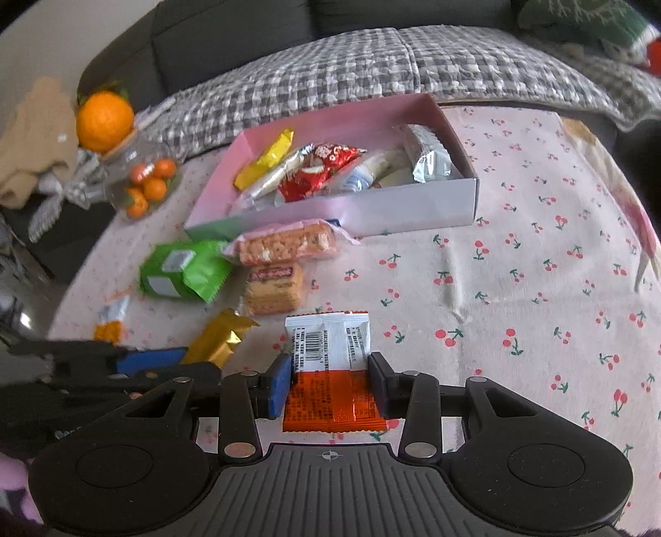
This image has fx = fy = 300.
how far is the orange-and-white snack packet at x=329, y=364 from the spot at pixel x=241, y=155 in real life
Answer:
0.325 meters
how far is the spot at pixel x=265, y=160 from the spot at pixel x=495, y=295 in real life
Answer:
0.261 meters
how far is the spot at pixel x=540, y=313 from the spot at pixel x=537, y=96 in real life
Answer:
0.327 meters
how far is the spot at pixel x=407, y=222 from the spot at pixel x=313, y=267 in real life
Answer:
0.081 meters
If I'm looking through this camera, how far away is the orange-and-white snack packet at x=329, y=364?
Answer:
0.132 meters
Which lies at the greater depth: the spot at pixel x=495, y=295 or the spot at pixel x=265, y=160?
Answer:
the spot at pixel x=265, y=160
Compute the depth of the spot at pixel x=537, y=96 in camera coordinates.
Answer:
0.284 meters
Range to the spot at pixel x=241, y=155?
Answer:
0.360 meters
